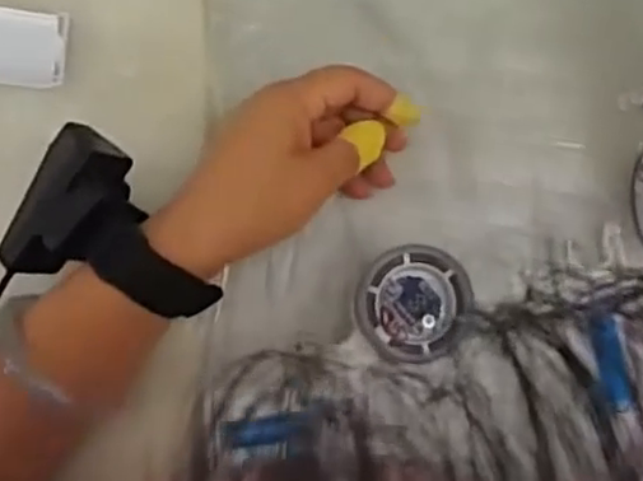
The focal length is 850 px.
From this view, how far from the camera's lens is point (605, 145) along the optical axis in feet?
1.543

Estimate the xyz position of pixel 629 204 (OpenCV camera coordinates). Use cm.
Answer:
(17.4, -2.0, 46.3)

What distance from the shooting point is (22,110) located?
44.2 cm

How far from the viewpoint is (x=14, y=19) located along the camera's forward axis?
17.12 inches

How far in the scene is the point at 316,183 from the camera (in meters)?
0.396

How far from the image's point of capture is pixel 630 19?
1.542 feet

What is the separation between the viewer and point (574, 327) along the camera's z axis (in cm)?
45.9

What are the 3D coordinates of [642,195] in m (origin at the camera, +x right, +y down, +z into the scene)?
(0.179, -0.025, 0.458)

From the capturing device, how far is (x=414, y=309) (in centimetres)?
41.2

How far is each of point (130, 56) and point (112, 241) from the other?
108 millimetres

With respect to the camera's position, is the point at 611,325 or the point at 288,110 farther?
the point at 611,325

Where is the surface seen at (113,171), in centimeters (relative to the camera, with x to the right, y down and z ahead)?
(-9.6, -3.2, 40.4)

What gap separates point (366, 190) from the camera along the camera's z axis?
455 mm

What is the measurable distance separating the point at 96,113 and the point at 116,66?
2.8 centimetres

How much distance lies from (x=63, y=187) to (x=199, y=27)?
124mm

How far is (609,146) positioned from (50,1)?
31.2cm

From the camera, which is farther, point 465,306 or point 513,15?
point 513,15

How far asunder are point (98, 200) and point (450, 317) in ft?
0.573

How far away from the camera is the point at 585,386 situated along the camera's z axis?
0.451 m

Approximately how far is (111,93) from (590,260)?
273 millimetres

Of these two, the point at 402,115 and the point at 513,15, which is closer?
the point at 402,115
